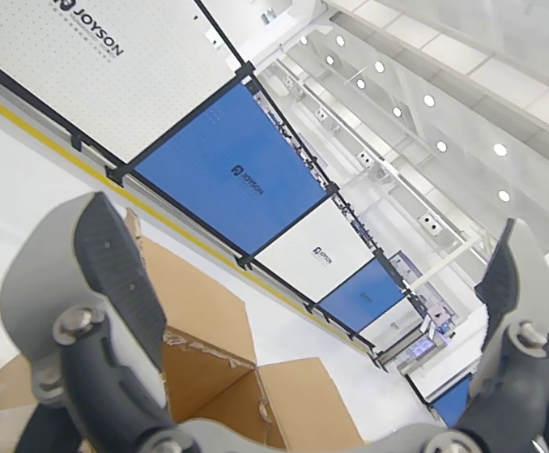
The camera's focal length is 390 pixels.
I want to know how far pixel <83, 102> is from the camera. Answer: about 2.30 m
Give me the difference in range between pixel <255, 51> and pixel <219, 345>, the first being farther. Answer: about 8.92 m
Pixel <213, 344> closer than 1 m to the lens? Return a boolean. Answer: true
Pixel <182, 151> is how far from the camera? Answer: about 2.79 m
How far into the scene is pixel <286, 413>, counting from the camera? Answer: about 0.58 m
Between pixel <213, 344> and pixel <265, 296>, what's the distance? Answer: about 3.36 m
